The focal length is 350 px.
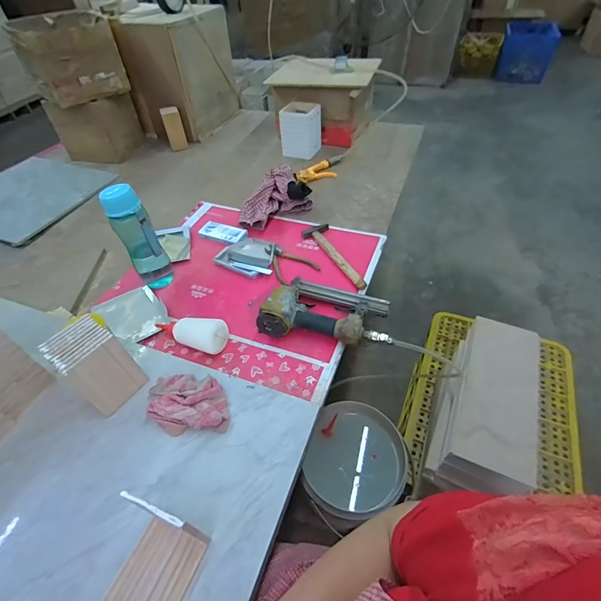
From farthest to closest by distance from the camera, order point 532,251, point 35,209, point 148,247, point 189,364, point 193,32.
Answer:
1. point 532,251
2. point 193,32
3. point 35,209
4. point 148,247
5. point 189,364

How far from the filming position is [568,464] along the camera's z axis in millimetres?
844

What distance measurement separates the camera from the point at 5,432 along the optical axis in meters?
0.554

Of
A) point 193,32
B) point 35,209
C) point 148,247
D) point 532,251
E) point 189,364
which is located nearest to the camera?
point 189,364

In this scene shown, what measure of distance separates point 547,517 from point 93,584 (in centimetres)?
51.7

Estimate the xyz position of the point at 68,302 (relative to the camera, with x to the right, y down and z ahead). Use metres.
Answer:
(-0.530, 0.004, 0.790)

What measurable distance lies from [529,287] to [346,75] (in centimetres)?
130.0

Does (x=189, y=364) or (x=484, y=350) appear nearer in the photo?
(x=189, y=364)

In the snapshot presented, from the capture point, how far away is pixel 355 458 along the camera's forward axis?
2.850 ft

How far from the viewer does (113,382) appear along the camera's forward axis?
0.564 meters

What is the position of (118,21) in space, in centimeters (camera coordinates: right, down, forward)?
(-59.2, -90.8, 112.4)

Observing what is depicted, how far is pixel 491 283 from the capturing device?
5.696 feet

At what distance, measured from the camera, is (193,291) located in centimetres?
79.6

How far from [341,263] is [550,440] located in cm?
71.8

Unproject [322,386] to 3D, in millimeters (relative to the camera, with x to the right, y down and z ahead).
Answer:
(38, 150, 603)

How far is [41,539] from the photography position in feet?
1.500

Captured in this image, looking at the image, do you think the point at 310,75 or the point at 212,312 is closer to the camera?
the point at 212,312

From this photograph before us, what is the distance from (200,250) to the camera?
88.9 centimetres

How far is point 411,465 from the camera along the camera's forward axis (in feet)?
2.777

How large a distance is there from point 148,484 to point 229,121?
56.02 inches

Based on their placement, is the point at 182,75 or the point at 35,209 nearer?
the point at 35,209

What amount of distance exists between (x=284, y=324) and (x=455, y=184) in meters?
2.166

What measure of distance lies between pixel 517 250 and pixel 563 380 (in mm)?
1177
